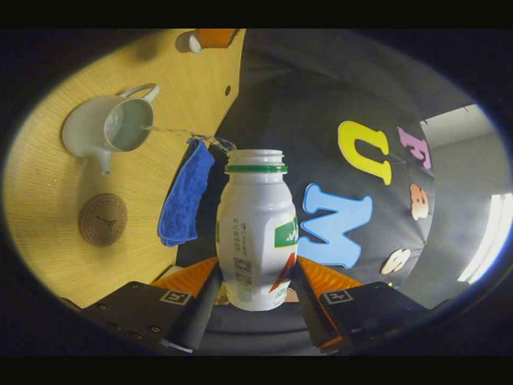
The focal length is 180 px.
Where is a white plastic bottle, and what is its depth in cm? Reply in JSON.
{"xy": [256, 237], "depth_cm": 10.1}
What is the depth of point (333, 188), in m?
0.54
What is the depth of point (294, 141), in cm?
53.2
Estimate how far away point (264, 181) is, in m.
0.10
